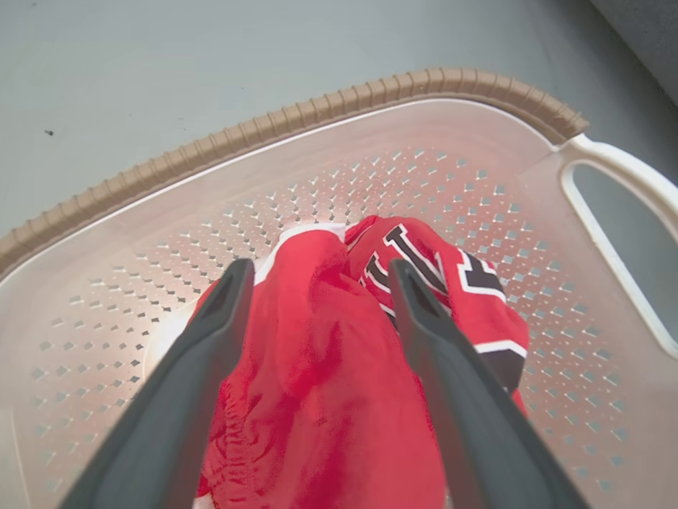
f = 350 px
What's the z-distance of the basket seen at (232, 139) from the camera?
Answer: ~14.1 centimeters
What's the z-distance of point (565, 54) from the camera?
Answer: ~34.9 centimeters
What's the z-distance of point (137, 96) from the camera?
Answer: ~32.8 centimeters
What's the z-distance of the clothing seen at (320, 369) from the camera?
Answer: ~14.1 centimeters
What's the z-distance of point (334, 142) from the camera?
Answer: ~16.9 centimeters
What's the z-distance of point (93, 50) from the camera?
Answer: ~34.0 centimeters
